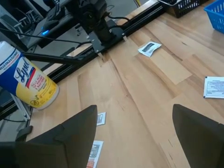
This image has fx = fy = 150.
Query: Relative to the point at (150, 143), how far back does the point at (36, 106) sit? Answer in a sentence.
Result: The camera's distance to the point at (36, 106) is greater than its distance to the point at (150, 143) by 238mm.
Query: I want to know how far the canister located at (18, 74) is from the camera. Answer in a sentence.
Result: The canister located at (18, 74) lies at roughly 431mm from the camera.
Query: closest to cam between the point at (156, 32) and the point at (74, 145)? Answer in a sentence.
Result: Between the point at (156, 32) and the point at (74, 145), the one closer to the camera is the point at (74, 145).
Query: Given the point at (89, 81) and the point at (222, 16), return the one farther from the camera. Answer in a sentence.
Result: When the point at (89, 81) and the point at (222, 16) are compared by camera distance, the farther is the point at (89, 81).
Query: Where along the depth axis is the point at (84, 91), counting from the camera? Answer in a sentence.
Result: Relative to the camera, the point at (84, 91) sits at a depth of 461mm.
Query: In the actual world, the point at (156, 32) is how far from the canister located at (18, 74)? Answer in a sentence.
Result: The vector from the point at (156, 32) to the canister located at (18, 74) has a length of 425mm.
